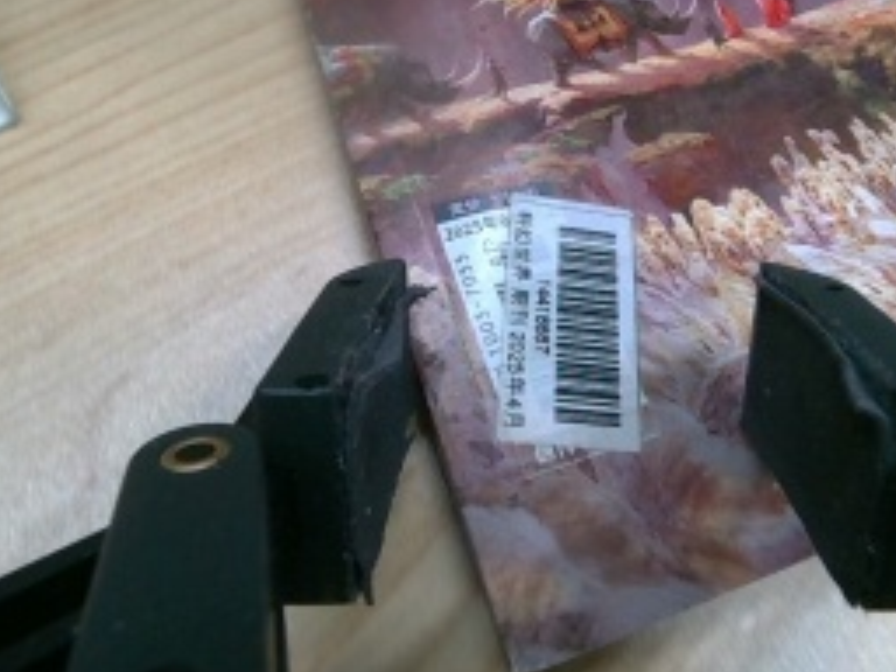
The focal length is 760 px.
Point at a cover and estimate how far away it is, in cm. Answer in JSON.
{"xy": [726, 47], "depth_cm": 14.4}
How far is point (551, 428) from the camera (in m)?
0.091
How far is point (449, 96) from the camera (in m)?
0.116
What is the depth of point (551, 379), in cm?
9.4
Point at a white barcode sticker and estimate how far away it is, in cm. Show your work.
Location: (565, 376)
Edges: (505, 323), (635, 323)
Size in pixels = 635 - 505 = 130 px
Physical size: about 1.7 cm
Depth = focal length * physical size / size in pixels = 760 * 1.7 / 130 = 9.9 cm
